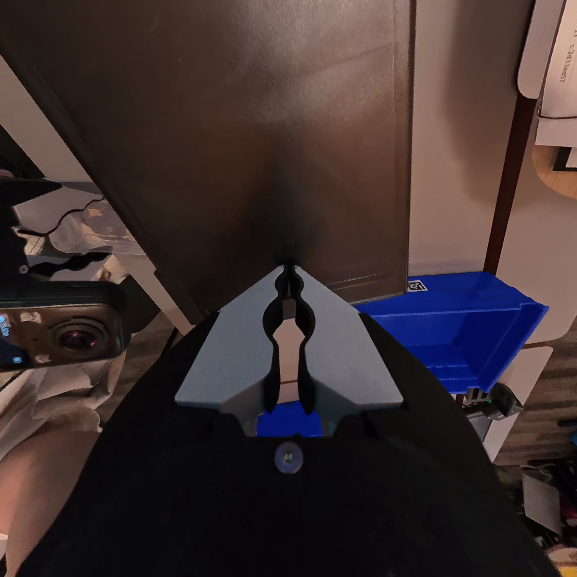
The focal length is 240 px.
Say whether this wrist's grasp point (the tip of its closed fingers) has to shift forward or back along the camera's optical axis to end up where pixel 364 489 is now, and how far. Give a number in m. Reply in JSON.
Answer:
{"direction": "back", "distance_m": 0.107}

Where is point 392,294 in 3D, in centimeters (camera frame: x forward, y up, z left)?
(16.8, -0.4, -7.2)

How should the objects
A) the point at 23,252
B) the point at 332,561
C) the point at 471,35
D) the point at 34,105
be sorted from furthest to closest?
the point at 34,105, the point at 471,35, the point at 23,252, the point at 332,561

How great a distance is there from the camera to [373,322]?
9.1 centimetres

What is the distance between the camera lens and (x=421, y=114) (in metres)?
0.28

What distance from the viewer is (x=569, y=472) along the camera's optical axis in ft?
8.49

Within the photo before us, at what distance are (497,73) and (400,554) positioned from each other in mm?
399

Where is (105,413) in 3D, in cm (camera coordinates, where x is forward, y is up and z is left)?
(202.8, -104.8, 153.4)

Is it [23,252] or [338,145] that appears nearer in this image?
[338,145]

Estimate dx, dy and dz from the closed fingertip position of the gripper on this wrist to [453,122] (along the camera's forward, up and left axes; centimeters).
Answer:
(12.8, 17.9, -19.1)

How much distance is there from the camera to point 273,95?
0.10 meters

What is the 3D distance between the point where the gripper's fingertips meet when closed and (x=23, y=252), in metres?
0.17

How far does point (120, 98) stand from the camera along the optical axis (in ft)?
0.34

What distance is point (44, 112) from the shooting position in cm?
10.9

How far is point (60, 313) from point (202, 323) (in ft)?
0.25

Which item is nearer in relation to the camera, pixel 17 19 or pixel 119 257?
pixel 17 19

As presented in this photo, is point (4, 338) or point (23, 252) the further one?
point (23, 252)

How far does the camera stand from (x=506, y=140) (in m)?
0.29

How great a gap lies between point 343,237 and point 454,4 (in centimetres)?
27.8

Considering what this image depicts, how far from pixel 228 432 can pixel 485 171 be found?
413 millimetres

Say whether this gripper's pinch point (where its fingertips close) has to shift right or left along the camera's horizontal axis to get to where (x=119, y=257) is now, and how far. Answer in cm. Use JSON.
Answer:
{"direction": "left", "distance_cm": 27.9}

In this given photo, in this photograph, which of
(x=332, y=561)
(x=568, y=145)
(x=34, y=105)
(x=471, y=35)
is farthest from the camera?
(x=34, y=105)

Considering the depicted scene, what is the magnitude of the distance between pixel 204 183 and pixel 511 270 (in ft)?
1.63

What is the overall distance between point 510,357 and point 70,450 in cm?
57.5

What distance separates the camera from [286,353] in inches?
21.77

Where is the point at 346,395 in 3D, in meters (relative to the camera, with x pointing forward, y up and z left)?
(0.066, -0.029, -0.016)

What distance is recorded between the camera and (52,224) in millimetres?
178
